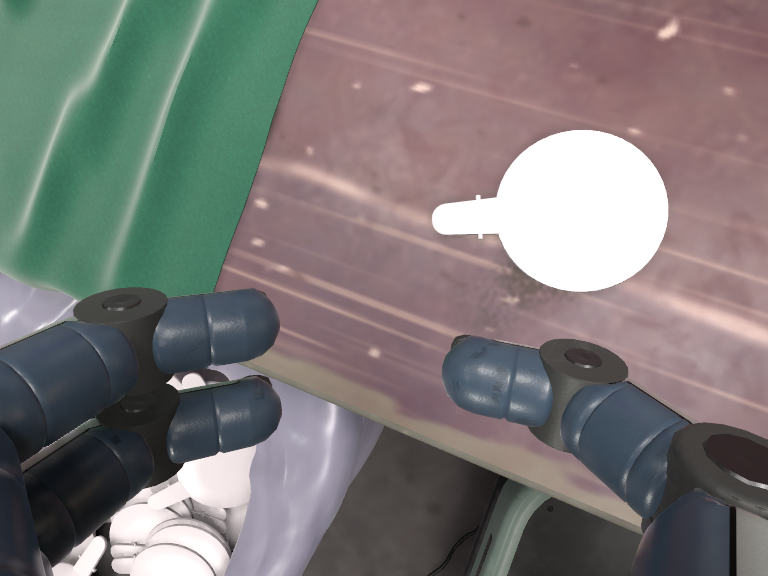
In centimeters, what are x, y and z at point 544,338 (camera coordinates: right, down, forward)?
(9.5, 3.0, 28.6)

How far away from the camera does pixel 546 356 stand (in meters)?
0.104

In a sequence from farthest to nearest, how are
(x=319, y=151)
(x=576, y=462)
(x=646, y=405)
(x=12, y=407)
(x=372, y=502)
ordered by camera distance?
(x=372, y=502) > (x=319, y=151) > (x=576, y=462) > (x=646, y=405) > (x=12, y=407)

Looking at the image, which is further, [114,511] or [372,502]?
[372,502]

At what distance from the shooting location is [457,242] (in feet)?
0.980

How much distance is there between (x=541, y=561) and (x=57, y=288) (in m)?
0.688

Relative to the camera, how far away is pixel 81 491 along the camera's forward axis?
0.273ft

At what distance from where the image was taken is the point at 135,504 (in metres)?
0.515

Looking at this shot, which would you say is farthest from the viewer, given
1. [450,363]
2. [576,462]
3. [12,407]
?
[576,462]

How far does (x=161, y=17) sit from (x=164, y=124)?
0.274 ft

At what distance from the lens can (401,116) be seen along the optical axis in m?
0.311

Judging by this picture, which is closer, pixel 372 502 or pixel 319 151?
pixel 319 151

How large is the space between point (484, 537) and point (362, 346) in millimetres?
638

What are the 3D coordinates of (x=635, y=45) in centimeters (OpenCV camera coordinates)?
(15.1, -14.6, 29.0)

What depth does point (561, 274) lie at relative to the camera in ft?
0.928

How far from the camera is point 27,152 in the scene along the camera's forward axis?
35.7 centimetres

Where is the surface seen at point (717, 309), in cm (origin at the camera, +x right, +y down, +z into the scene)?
(18.7, 1.2, 27.1)

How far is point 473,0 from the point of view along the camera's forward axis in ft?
1.013

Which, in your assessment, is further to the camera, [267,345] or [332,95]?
[332,95]

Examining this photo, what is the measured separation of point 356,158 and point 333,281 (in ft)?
0.268

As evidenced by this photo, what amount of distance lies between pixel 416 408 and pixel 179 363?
0.717 feet

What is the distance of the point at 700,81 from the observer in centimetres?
28.2

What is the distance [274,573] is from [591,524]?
18.27 inches
